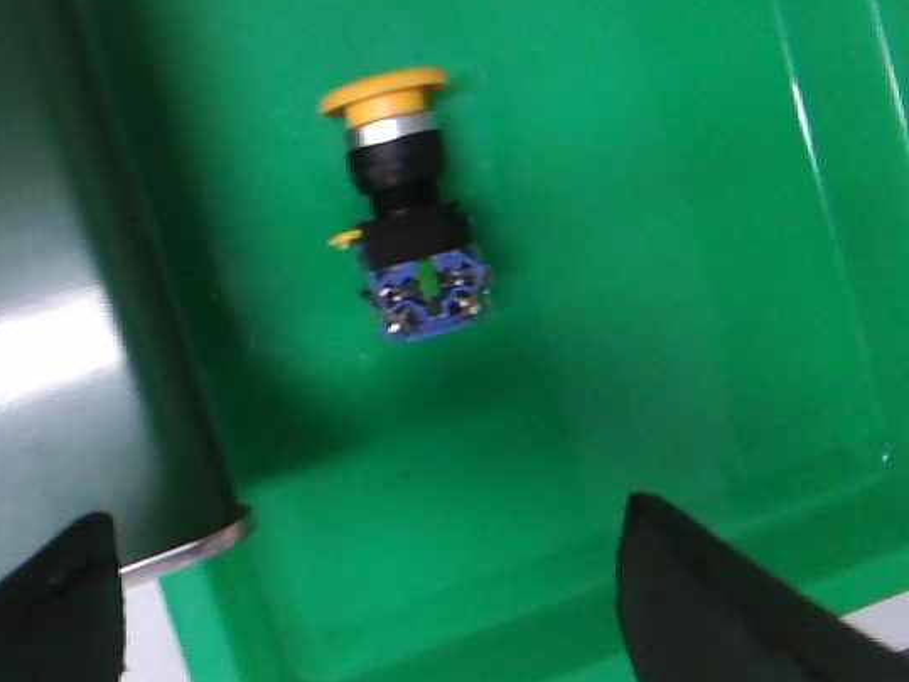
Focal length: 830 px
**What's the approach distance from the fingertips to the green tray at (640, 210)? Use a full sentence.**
The axial distance from the jaws to the green tray at (640, 210) is 173 mm.

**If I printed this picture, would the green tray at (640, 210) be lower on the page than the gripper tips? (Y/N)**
N.

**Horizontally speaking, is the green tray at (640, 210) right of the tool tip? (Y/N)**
Y

